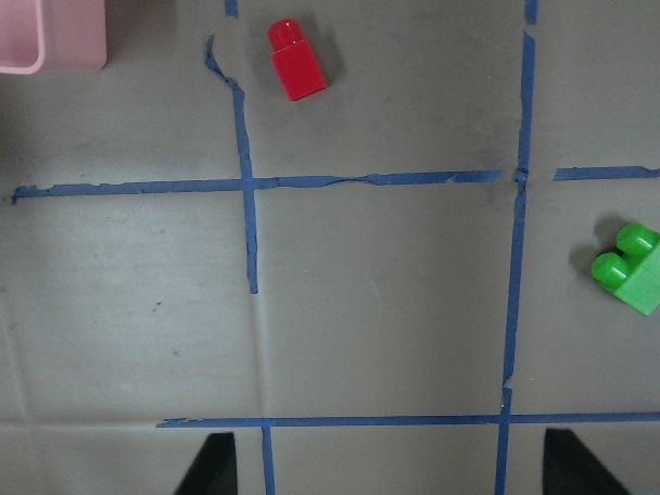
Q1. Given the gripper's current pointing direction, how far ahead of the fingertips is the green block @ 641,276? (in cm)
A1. 26.6 centimetres.

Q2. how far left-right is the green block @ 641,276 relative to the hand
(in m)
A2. Right by 0.233 metres.

